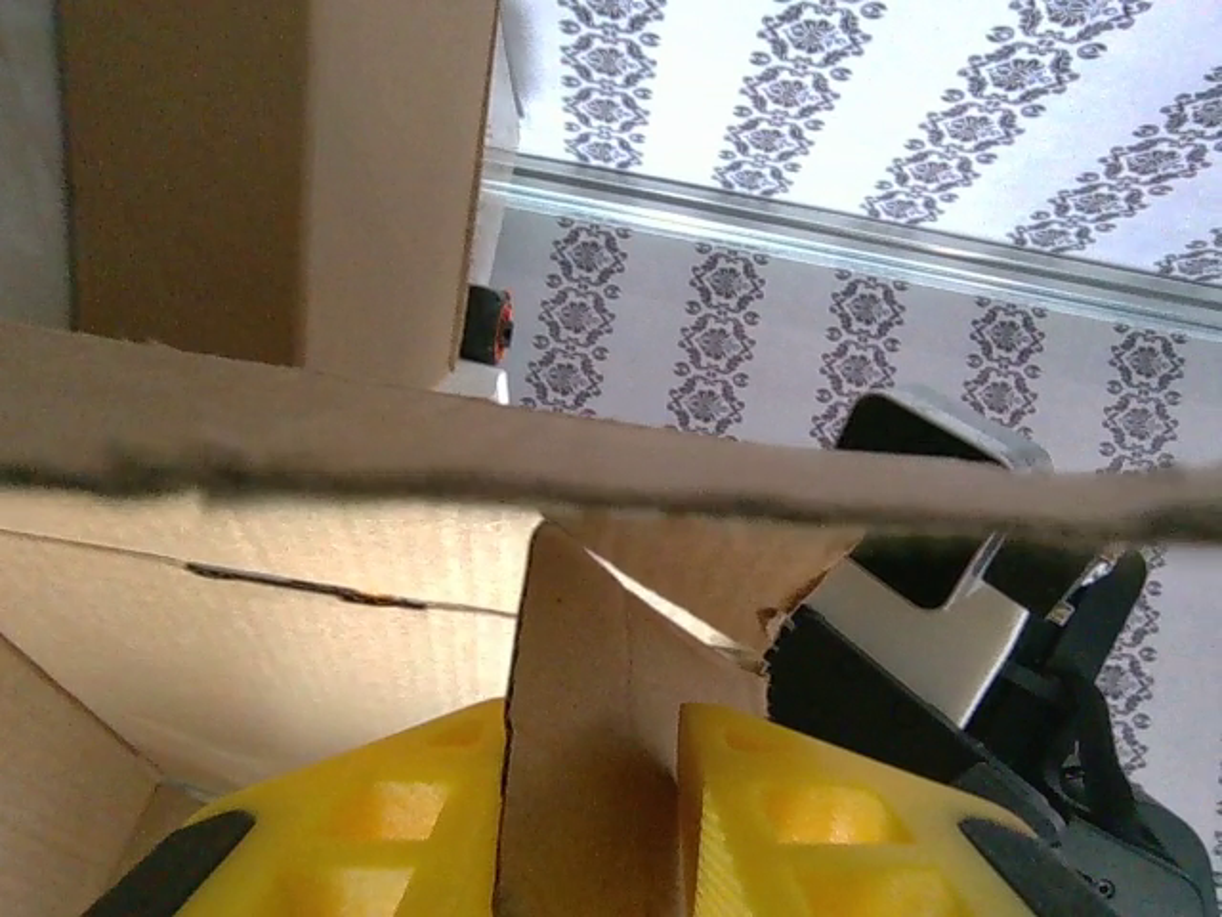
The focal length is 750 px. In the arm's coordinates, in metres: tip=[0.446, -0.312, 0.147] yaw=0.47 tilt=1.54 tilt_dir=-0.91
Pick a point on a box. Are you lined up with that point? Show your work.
Box: at (167, 558)
Where the gripper would land if lowered straight down: (604, 739)
Gap right in the image ~ 0.003 m
Gap up in the image ~ -0.024 m, ignoring height (the point only appears above the landing spot because of the viewpoint)
Image right, in the arm's axes = (cos(yaw), sin(yaw)) = (cos(0.47), sin(0.47)) = (0.892, 0.453)
Image up, in the arm's axes = (-sin(yaw), cos(yaw)) = (-0.453, 0.892)
Move = gap right * image right + gap up * image up = 0.003 * (0.892, 0.453) + (-0.024) * (-0.453, 0.892) = (0.014, -0.020) m
New position = tip + move = (0.446, -0.312) + (0.014, -0.020) = (0.460, -0.332) m
Distance to move = sqrt(0.014**2 + (-0.020)**2) = 0.024 m
Lined up (within 0.02 m)? 0.024 >= 0.02, so no
